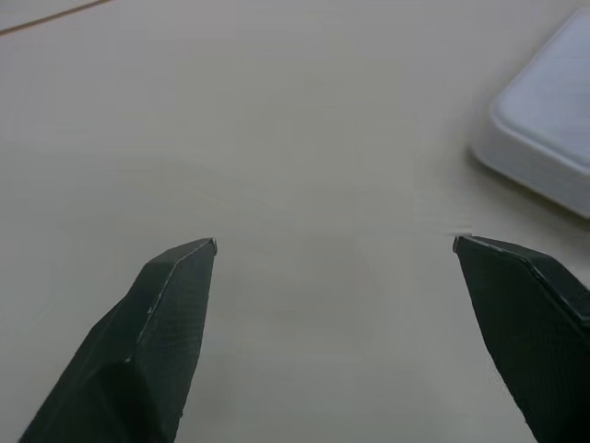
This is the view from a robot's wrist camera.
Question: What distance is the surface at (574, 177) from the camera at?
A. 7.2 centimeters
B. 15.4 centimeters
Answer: B

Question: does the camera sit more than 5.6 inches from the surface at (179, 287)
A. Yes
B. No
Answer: B

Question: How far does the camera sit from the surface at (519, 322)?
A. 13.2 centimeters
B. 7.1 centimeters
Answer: B

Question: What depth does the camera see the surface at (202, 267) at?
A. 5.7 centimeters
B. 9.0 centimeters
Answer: B

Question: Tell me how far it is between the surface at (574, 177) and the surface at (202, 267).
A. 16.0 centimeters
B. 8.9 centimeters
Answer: A

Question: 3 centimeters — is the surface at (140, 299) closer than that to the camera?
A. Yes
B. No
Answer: B

